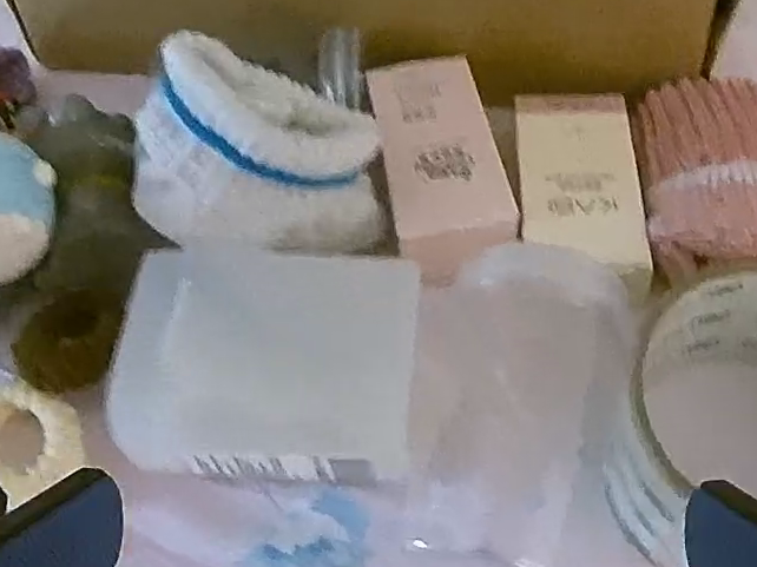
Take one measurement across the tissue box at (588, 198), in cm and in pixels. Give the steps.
Real span ~ 4.0 cm
Edge pixels: (523, 202), (642, 195)
Span in pixels = sqrt((642 - 523)**2 + (202 - 195)**2) = 119 px
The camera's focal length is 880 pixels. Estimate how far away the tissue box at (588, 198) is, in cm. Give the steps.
Distance = focal length * real span / span in pixels = 880 * 4.0 / 119 = 29.6 cm
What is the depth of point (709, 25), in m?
0.281
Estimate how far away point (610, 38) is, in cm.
29.6
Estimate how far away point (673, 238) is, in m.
0.268
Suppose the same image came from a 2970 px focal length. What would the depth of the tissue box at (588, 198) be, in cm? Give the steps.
Distance = focal length * real span / span in pixels = 2970 * 4.0 / 119 = 99.8 cm
